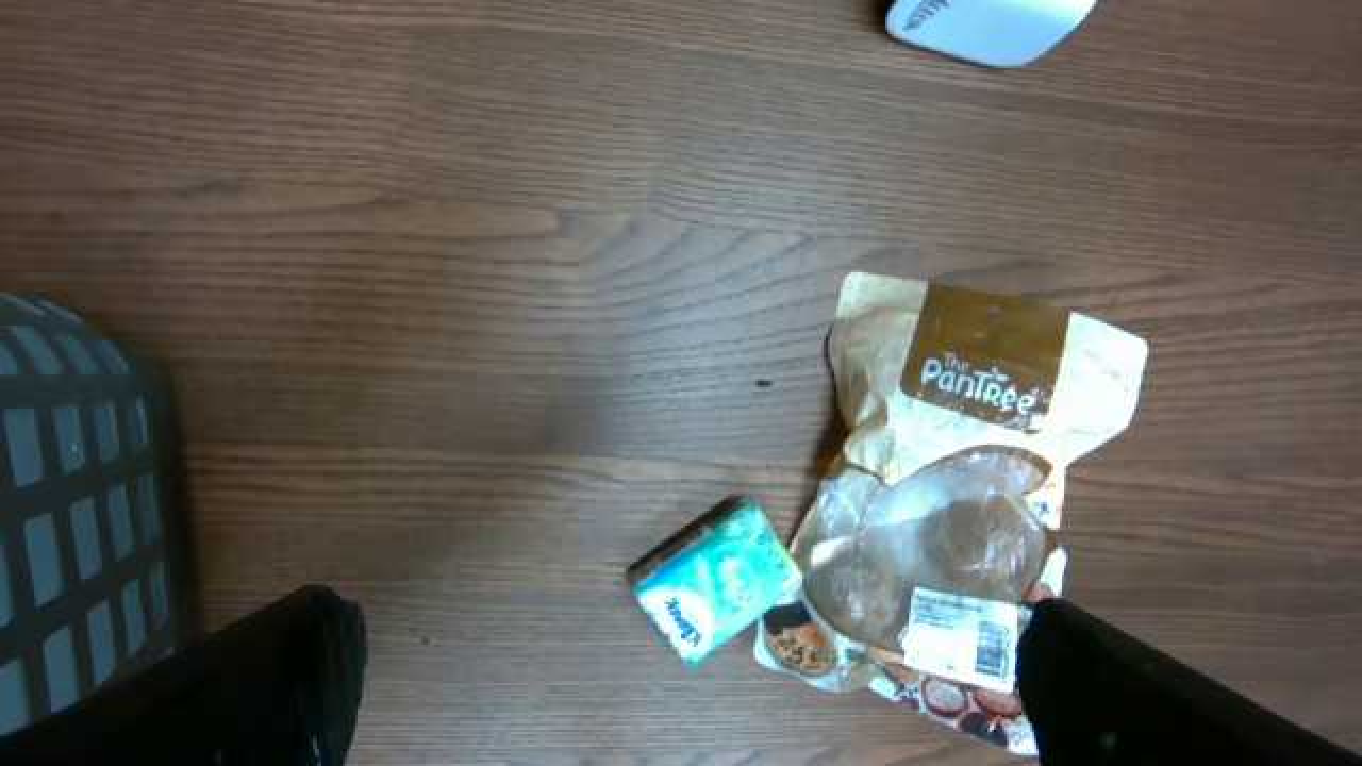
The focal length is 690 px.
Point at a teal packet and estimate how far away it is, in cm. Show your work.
Pixel: (720, 573)
Endpoints: (654, 622), (778, 539)
Size in pixels = sqrt((778 - 654)**2 + (622 - 539)**2) = 149 px
True size ~ 7.4 cm
Depth = focal length * true size / size in pixels = 690 * 7.4 / 149 = 34.3 cm
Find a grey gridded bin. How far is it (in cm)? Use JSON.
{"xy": [96, 609], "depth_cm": 23.1}
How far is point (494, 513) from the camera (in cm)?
35.1
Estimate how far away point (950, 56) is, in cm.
38.0
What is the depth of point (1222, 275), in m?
0.420
